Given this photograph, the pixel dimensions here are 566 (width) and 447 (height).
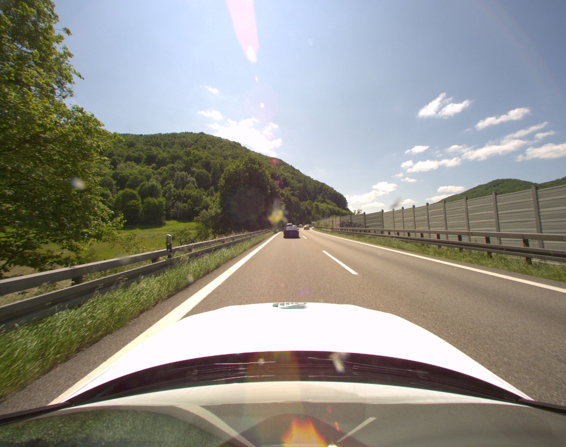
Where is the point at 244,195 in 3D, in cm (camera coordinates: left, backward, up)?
(824, -4152, 525)

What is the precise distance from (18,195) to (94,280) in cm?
379

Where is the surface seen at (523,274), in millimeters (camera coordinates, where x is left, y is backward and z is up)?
(-6727, -6033, -1480)

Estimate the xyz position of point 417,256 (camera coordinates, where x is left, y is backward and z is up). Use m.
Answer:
(-5.99, -9.73, -1.56)

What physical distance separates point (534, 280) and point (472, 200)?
35.5 ft

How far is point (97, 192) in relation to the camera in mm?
6798

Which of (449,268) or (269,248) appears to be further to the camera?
(269,248)

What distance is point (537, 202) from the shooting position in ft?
34.2

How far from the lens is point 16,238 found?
6.18 m

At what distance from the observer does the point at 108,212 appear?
652 centimetres

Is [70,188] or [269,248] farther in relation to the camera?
[269,248]

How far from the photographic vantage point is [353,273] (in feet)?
21.3

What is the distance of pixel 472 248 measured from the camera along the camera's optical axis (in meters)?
8.53

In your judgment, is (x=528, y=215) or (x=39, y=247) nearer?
(x=39, y=247)

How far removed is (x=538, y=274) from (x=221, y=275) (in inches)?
355

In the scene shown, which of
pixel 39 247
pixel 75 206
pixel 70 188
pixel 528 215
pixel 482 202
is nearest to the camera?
pixel 70 188

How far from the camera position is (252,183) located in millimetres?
42216

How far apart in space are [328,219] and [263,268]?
46.3m

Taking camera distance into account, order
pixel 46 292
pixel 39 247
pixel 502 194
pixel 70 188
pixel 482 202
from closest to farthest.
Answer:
pixel 46 292
pixel 70 188
pixel 39 247
pixel 502 194
pixel 482 202

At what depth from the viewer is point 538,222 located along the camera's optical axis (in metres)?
10.4

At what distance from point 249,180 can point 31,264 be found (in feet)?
129

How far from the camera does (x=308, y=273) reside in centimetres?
665

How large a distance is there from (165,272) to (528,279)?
9154 millimetres
